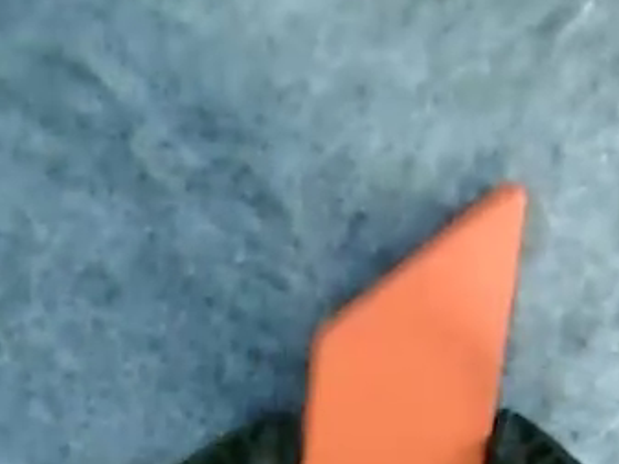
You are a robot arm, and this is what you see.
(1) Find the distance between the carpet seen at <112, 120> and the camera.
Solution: In this image, the depth of the carpet seen at <112, 120> is roughly 114 millimeters.
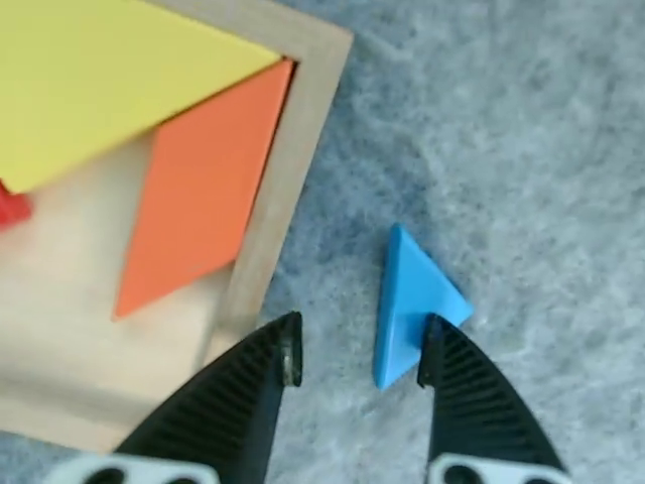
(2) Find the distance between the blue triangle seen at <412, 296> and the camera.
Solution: In this image, the depth of the blue triangle seen at <412, 296> is roughly 121 millimeters.
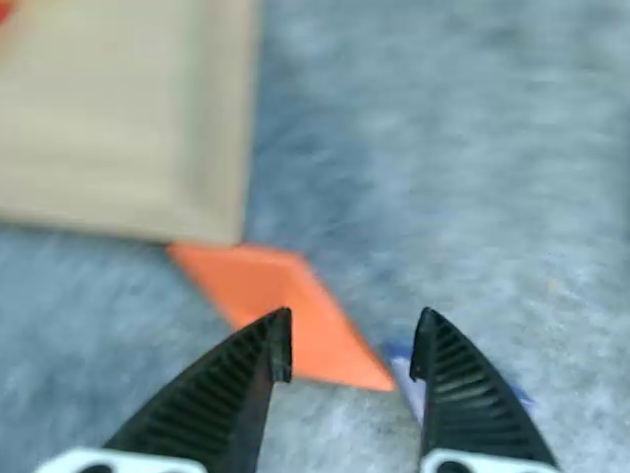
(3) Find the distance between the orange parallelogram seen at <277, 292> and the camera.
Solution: In this image, the depth of the orange parallelogram seen at <277, 292> is roughly 128 millimeters.
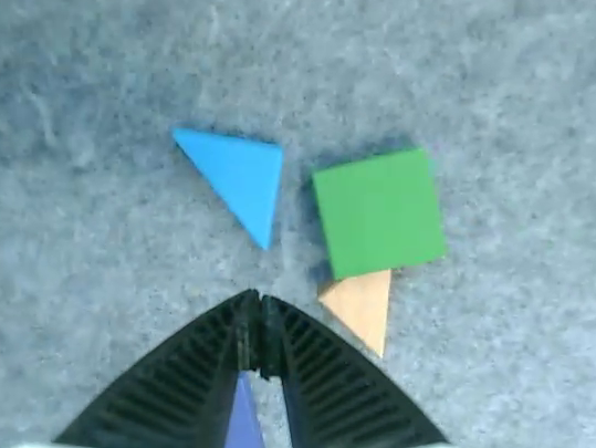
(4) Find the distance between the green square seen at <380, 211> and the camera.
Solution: In this image, the depth of the green square seen at <380, 211> is roughly 154 millimeters.
